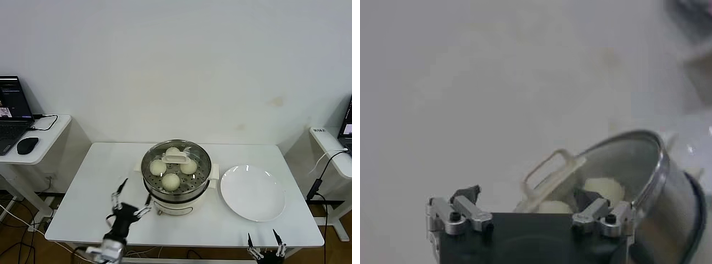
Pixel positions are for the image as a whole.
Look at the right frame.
what is distance between the surface at (393, 118) and the surface at (640, 42)
A) 404 millimetres
B) 845 millimetres
C) 193 millimetres
-> B
Could you estimate how far the surface at (393, 118) is from the camera?
A) 631 millimetres
B) 926 millimetres
C) 293 millimetres
D) 430 millimetres
-> A
Which is at a greater distance from the camera, the surface at (606, 33) or the surface at (448, 123)?
A) the surface at (448, 123)
B) the surface at (606, 33)
-> B
